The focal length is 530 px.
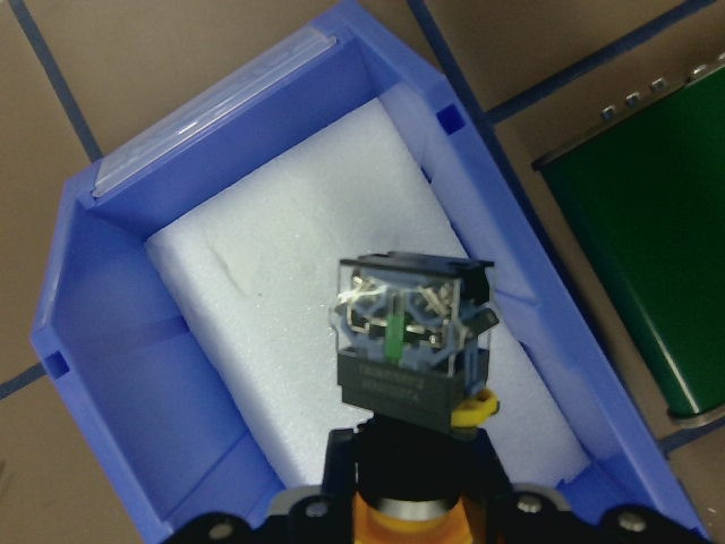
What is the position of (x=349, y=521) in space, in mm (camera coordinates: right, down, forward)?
(-3, 53, 113)

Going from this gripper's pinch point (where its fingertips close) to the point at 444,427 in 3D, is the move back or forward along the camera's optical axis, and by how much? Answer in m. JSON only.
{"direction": "back", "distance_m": 0.028}

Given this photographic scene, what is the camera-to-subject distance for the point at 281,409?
0.321m

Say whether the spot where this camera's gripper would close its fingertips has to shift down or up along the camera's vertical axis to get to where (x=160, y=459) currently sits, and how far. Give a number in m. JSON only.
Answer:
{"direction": "down", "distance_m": 0.027}

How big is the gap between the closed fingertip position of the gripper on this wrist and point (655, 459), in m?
0.110

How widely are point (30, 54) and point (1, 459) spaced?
284mm

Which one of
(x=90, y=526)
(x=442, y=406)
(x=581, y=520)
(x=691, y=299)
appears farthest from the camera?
(x=90, y=526)

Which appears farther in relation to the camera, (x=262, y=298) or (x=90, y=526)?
(x=90, y=526)

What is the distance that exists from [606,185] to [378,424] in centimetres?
18.8

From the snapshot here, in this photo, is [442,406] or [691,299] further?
[691,299]

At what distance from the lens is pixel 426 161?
0.915 feet

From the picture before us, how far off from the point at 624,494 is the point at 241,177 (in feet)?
0.905

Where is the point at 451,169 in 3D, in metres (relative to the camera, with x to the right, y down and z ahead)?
(0.037, -0.045, 0.226)

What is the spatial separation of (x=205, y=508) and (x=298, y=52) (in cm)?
23.6

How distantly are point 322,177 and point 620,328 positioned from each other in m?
0.208

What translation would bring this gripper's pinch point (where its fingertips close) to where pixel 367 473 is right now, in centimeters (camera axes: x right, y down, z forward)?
(-1.2, -0.6, -2.4)

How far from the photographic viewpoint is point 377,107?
12.45 inches

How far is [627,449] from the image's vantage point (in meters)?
0.204

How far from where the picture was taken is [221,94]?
0.291 meters

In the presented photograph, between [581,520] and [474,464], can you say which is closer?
[581,520]

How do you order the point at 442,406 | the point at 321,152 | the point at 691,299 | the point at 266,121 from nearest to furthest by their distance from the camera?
the point at 442,406 → the point at 691,299 → the point at 266,121 → the point at 321,152

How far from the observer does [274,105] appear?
0.291 meters

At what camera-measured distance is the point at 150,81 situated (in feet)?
1.169

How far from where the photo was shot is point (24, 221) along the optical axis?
0.365 meters

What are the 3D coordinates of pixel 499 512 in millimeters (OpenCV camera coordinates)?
(29, 52, 114)

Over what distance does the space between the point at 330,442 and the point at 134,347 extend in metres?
0.163

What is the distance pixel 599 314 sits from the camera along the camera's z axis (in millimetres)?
331
